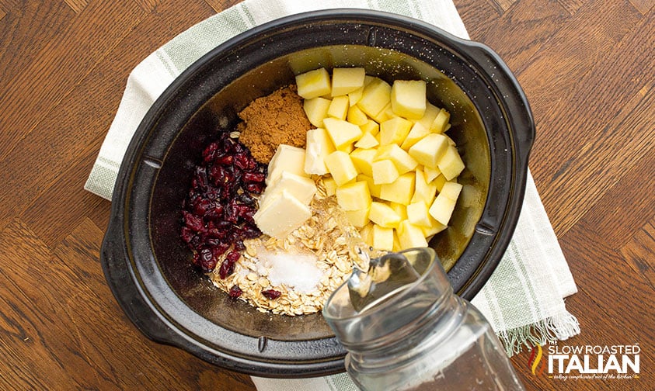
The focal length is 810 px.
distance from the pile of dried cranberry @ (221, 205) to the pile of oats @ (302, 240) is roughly 6.3 cm
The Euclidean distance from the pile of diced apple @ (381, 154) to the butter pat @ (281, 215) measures 8.2 cm.
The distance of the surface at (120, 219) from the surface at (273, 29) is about 16.0 cm.
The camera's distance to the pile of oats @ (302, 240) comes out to 58.4 cm.
